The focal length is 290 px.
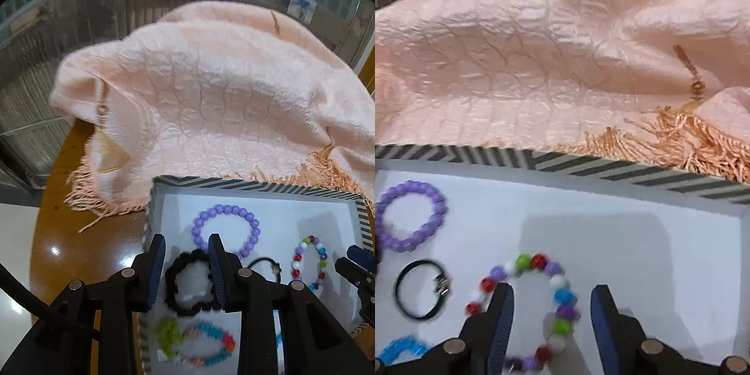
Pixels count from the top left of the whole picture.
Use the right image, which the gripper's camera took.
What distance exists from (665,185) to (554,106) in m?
0.13

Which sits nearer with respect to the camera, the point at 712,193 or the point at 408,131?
the point at 712,193

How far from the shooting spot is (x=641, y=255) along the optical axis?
162mm

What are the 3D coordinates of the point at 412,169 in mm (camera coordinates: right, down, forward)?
(-127, -18, 221)

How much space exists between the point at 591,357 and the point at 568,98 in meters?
0.20

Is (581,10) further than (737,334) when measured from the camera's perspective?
Yes

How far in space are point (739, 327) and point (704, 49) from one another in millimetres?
190

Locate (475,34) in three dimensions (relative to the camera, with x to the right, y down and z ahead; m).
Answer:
(-0.066, -0.122, 0.195)

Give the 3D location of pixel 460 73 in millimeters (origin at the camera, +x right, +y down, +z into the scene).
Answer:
(-93, -108, 241)

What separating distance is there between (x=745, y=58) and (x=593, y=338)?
21.1 centimetres

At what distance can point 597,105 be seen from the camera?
0.774ft

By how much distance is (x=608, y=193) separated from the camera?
0.601 feet

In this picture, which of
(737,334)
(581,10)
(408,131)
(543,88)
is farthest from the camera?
(408,131)

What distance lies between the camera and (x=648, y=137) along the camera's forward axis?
0.692ft

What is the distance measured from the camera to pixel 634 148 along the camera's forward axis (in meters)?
0.21

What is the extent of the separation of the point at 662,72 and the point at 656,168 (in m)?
0.10

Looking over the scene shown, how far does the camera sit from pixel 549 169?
180 mm

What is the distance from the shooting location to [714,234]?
0.16 meters

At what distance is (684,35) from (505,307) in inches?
8.28

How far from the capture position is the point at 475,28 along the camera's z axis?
0.624ft

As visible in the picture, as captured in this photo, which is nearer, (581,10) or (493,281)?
(493,281)

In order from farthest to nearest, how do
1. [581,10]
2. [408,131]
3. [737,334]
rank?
[408,131] > [581,10] > [737,334]

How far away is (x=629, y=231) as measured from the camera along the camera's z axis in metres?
0.17
